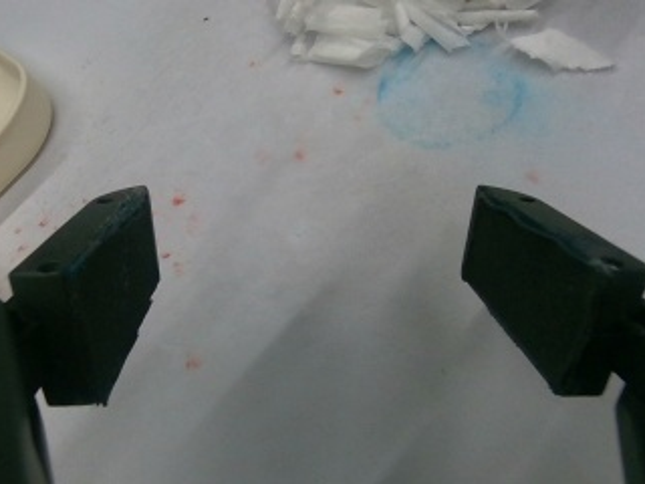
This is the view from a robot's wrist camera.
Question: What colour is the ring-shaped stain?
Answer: Light blue

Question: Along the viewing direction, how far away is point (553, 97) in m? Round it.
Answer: about 0.14 meters

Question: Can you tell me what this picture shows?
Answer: Two dark gripper jaws are held open over a stained white surface, with a pile of white scraps at the top and part of a pale rounded object at the left edge.

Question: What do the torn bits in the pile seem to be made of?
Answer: They look like white paper or tissue.

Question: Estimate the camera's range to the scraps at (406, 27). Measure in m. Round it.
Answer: about 0.16 meters

